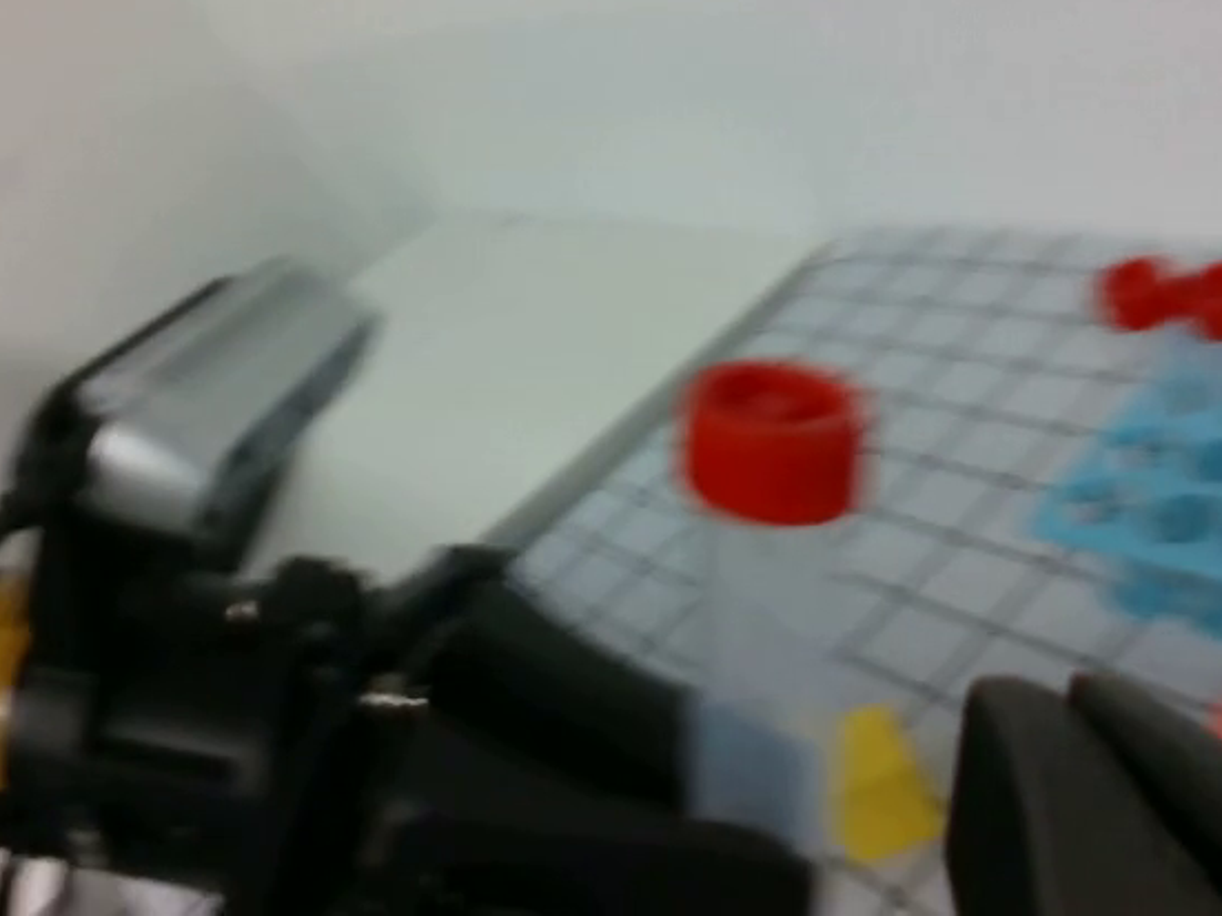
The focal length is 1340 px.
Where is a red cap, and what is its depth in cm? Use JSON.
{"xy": [1134, 289], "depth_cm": 51.1}
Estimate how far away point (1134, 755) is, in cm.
9.6
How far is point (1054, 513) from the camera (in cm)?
49.0
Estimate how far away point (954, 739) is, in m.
0.48
